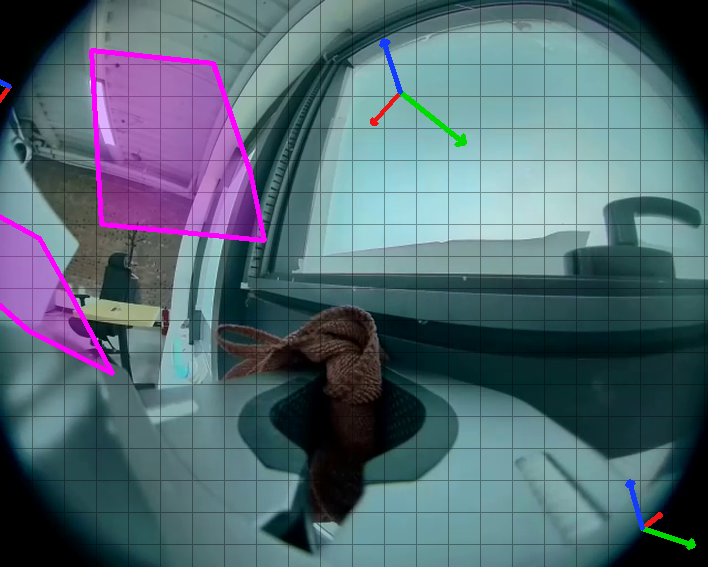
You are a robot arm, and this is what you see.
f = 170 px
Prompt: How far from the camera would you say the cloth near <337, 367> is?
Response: It's roughly 7.2 centimeters from the lens.

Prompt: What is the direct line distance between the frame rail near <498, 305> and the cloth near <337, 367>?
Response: 7.8 centimeters

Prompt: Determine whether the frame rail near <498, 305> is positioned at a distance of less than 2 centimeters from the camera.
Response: No.

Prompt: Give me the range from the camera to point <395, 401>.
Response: Point <395, 401> sits about 6.5 centimeters away.

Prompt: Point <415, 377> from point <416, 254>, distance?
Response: About 12.5 centimeters, straight-line.

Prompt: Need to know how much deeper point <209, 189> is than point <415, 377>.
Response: Point <209, 189> is 184.2 centimeters farther back.

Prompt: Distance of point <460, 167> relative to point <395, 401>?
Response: Around 21.8 centimeters.

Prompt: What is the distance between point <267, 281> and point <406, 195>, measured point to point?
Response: The distance is about 19.5 centimeters.

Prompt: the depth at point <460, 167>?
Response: Looks like 14.6 centimeters.

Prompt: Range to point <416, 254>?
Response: Point <416, 254> sits about 16.7 centimeters away.

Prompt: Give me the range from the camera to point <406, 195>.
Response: Looks like 18.5 centimeters.

